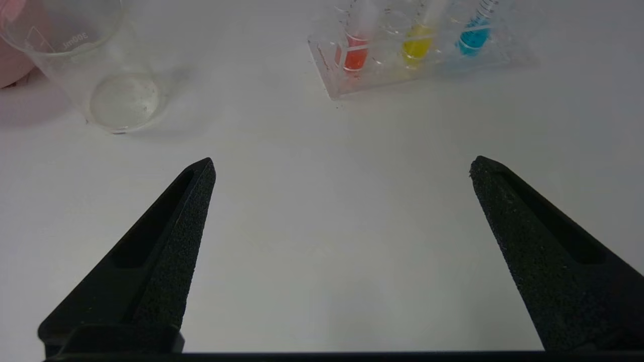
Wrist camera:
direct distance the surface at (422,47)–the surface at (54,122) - 376 mm
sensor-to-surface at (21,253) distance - 262 mm
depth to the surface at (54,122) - 309 mm
